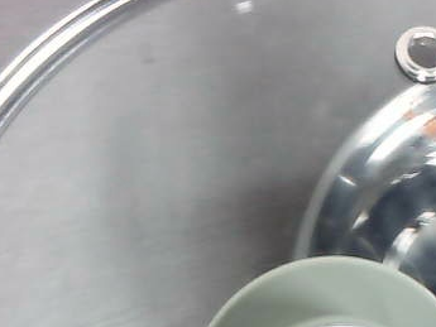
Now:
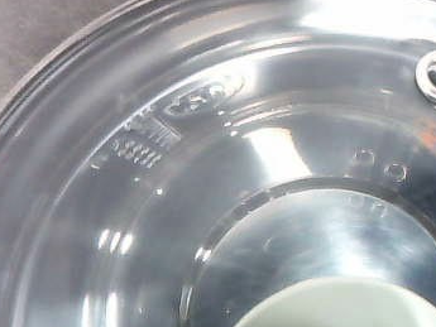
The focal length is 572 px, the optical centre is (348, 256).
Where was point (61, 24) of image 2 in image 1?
[343, 55]
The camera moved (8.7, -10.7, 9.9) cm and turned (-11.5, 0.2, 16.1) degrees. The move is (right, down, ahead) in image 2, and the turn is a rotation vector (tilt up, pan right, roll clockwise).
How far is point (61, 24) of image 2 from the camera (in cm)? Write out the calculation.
Same point in image 1: (343, 55)
Lens distortion: small
Without the rotation = (343, 55) rotated by (11.5, -0.2, -16.1) degrees = (262, -73)
Disparity in x = 262 - 61 = 201 px
Pixels from centre = 262 - 348 = -86 px
Depth = (focal length × move right - pixels from centre × move ahead) / disparity = (572 × 8.7 - (-86) × 9.9) / 201 = (4976.4 - (-851.4)) / 201 = 5827.8 / 201 = 29.0 cm
